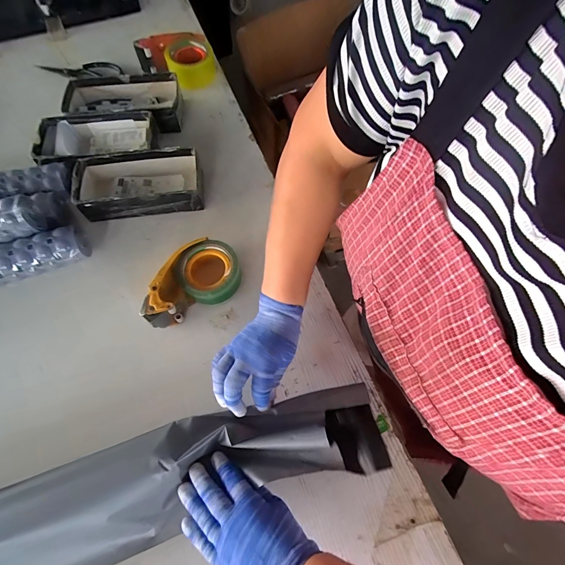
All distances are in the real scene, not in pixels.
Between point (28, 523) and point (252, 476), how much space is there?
26.2cm

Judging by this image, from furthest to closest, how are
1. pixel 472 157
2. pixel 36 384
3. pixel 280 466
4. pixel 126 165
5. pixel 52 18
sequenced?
pixel 52 18 → pixel 126 165 → pixel 36 384 → pixel 280 466 → pixel 472 157

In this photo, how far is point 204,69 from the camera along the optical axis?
759 millimetres

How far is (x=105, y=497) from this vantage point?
1.233 ft

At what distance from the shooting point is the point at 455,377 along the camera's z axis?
8.58 inches

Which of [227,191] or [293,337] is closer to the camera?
[293,337]

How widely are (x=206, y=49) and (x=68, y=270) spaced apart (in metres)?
0.596

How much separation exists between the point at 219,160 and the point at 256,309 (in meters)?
0.344

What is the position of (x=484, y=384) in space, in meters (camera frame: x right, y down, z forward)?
(0.126, 0.064, 0.199)

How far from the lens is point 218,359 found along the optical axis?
1.365ft

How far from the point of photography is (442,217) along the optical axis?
0.731ft

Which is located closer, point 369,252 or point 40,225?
point 369,252

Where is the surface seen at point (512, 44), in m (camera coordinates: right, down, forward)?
(0.115, -0.119, 0.166)

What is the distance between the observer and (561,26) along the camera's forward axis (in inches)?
5.97

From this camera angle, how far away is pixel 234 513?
1.115 feet

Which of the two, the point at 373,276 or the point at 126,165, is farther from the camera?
the point at 126,165

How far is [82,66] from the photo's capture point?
2.717 feet

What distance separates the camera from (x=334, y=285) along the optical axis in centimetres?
114.3

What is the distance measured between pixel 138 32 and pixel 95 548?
3.994 ft

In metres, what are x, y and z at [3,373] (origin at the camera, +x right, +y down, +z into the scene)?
(-0.439, 0.144, 0.502)

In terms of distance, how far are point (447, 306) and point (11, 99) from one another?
3.943 feet

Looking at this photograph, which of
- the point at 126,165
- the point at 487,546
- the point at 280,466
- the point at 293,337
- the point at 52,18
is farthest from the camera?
the point at 487,546

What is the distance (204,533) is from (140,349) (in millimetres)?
293
